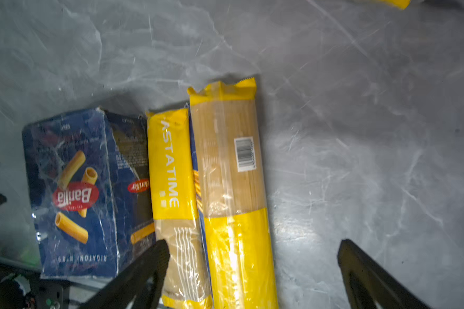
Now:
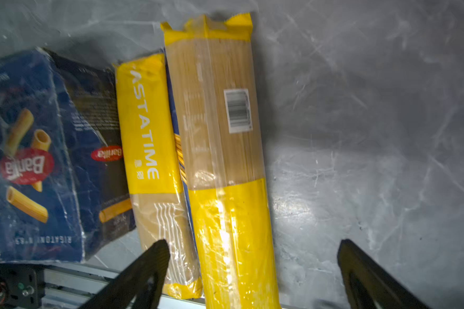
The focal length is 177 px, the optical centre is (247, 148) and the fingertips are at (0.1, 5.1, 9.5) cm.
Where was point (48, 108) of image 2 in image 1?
[99, 152]
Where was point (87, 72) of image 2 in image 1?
[127, 121]
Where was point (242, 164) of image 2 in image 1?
[248, 196]
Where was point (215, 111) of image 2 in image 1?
[227, 155]
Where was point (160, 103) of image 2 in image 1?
[183, 146]
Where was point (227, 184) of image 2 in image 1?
[235, 213]
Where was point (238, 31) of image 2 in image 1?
[245, 93]
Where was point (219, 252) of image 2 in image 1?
[229, 270]
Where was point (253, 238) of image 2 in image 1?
[257, 259]
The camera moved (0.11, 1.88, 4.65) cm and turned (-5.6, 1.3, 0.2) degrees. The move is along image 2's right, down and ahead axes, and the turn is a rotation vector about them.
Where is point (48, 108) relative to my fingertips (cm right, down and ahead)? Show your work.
Same point in image 1: (99, 152)
Lens distortion: small
Without the rotation = (99, 152) rotated by (5.6, -1.3, -0.2) degrees = (92, 135)
Parallax in x = 92 − 48 = 44 px
Pixels from centre = 92 − 247 = -155 px
Depth = (focal length × move right − pixels from centre × move ahead) / parallax = (177 × 0.11 − (-155) × 4.65) / 44 = (19.47 − (-720.75)) / 44 = 740.22 / 44 = 16.8 cm
Right of the camera ≈ -19.0 cm
Down from the camera ≈ -3.5 cm
From the fingertips = (right, down, depth) − fingertips = (-19.0, -3.5, 16.8) − (0.1, 5.1, 9.5) = (-19.1, -8.6, 7.3) cm
Between the fingers? no
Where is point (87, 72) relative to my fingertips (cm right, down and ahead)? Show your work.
Same point in image 1: (127, 121)
Lens distortion: small
Without the rotation = (127, 121) rotated by (5.6, -1.3, -0.2) degrees = (118, 103)
Parallax in x = 118 − 87 = 31 px
Pixels from centre = 118 − 247 = -129 px
Depth = (focal length × move right − pixels from centre × move ahead) / parallax = (177 × 0.11 − (-129) × 4.65) / 31 = (19.47 − (-599.85)) / 31 = 619.32 / 31 = 20.0 cm
Right of the camera ≈ -18.3 cm
Down from the camera ≈ -8.1 cm
From the fingertips = (right, down, depth) − fingertips = (-18.3, -8.1, 20.0) − (0.1, 5.1, 9.5) = (-18.4, -13.2, 10.5) cm
Between the fingers? no
